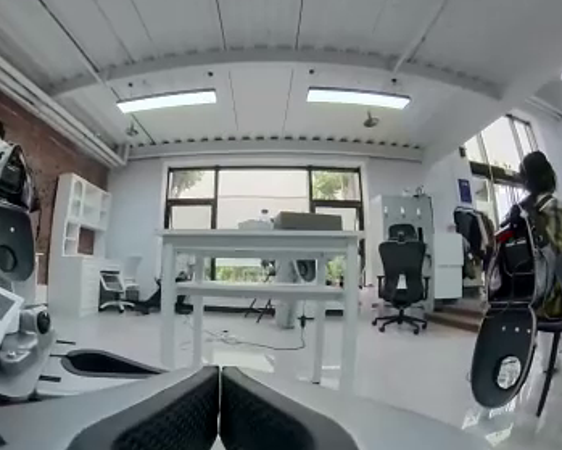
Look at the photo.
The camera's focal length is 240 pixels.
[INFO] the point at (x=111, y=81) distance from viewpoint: 2.14 metres
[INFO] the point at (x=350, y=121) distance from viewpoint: 3.78 metres
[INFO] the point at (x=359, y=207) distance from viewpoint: 4.44 metres
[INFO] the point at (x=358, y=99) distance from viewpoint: 2.69 metres
